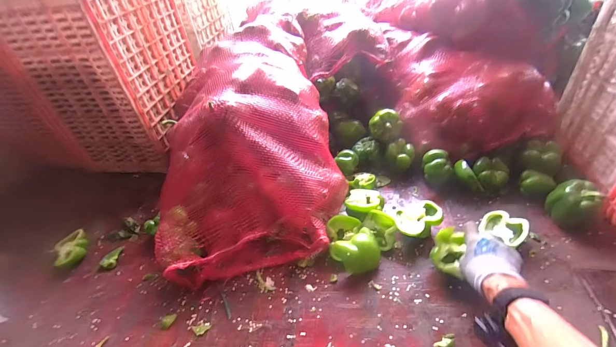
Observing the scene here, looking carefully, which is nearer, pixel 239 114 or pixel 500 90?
pixel 239 114

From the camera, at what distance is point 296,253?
0.597m

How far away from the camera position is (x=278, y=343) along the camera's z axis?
491 millimetres

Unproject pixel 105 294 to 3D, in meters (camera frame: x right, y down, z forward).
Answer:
(-0.414, 0.247, 0.602)

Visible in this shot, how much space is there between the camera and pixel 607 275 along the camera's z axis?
0.532 metres

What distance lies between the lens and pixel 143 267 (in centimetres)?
63.8

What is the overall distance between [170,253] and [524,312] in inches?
22.12

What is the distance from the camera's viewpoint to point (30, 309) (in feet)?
1.952

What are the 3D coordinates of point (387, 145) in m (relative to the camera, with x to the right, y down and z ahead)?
(0.208, -0.073, 0.773)

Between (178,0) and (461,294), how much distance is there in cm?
118.0

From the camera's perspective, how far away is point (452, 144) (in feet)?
2.417

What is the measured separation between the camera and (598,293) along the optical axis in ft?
1.669

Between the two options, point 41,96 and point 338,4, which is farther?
point 338,4

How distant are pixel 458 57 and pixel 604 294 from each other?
641 millimetres

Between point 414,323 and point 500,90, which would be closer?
point 414,323

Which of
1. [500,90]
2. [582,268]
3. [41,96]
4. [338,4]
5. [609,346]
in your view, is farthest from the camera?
[338,4]

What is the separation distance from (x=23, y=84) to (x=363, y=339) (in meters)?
1.075

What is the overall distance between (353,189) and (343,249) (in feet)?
0.608

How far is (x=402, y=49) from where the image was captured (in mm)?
970

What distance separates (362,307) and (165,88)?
79.4 cm

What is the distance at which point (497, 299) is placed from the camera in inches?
15.64

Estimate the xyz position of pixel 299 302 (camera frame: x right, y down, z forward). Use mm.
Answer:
(-15, 235, 541)

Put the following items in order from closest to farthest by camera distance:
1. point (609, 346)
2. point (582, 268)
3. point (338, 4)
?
point (609, 346) → point (582, 268) → point (338, 4)
